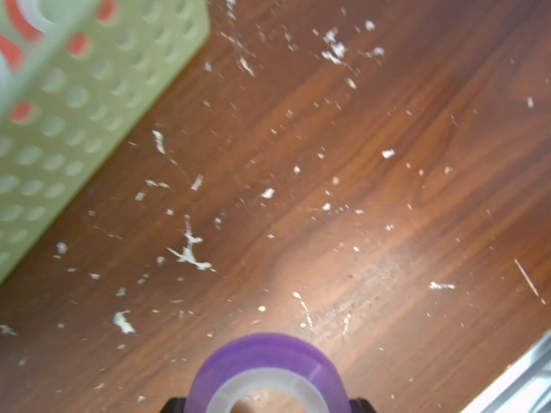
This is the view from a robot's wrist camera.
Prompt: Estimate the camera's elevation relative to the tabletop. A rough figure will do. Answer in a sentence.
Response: The camera is at 181 mm.

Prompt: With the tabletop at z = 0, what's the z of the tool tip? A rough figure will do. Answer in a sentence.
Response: The tips are 89 mm up.

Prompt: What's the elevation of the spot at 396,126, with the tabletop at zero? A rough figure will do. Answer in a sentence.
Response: It's 0 mm up.

